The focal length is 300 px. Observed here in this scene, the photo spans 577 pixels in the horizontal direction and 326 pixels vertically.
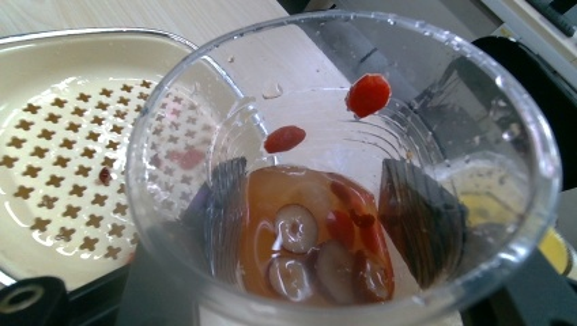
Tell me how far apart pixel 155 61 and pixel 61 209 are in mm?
109

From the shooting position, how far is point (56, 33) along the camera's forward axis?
0.531 feet

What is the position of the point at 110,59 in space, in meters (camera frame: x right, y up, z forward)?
(-0.112, 0.065, 0.185)

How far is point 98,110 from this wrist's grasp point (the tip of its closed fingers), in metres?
0.141

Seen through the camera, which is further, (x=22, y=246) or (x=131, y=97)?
(x=131, y=97)

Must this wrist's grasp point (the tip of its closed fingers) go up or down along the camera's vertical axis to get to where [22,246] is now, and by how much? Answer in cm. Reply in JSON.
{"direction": "down", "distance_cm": 3.0}

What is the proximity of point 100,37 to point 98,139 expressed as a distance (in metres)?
0.062

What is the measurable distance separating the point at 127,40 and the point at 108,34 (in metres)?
0.010

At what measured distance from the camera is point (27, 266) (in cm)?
12.4

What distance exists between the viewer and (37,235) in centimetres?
13.2

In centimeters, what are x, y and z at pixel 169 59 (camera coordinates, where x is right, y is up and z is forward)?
(-8.1, 7.0, 20.0)

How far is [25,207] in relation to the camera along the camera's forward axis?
5.32 inches

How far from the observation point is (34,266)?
126 mm

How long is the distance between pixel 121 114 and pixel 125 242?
0.260ft

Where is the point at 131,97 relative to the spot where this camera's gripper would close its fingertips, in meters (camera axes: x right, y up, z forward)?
(-0.109, 0.048, 0.075)

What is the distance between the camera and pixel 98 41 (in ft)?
0.573

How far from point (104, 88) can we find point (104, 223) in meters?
0.088

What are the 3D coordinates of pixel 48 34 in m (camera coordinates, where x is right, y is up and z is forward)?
(-0.130, 0.069, 0.159)

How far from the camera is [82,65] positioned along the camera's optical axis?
17.8 cm

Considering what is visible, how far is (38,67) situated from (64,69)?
0.012m

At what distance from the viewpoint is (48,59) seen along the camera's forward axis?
163mm

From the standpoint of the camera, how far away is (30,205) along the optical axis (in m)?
0.136
